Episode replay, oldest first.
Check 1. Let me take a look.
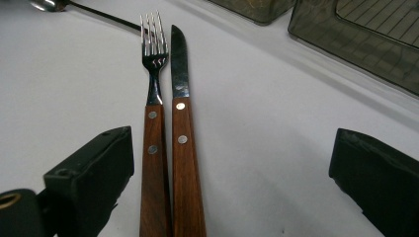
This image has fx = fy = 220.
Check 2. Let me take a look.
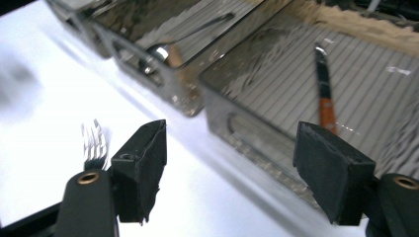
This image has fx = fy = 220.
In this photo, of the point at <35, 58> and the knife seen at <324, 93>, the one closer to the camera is the knife seen at <324, 93>.
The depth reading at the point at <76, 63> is 326mm.
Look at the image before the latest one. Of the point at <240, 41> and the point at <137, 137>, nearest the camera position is the point at <137, 137>.
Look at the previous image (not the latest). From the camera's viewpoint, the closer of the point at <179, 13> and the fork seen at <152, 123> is the fork seen at <152, 123>.
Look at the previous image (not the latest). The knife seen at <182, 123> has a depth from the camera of 140mm.
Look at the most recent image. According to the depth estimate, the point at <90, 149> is 236mm from the camera.
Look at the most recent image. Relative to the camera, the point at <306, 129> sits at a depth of 91mm.
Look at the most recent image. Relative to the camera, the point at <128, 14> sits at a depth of 283mm.
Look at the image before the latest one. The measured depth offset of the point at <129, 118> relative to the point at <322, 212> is 43mm.
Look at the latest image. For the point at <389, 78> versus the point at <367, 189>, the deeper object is the point at <389, 78>.
